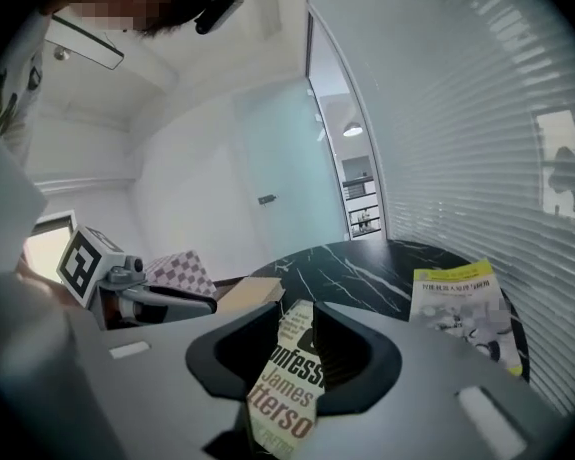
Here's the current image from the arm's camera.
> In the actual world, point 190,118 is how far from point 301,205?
6.0ft
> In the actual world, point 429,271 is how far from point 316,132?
5.4ft
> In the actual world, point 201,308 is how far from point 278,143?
5.5ft
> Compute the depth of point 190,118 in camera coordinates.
4.9ft
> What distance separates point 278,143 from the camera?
4.8ft
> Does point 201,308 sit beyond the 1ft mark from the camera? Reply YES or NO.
NO
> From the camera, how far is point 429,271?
0.9ft
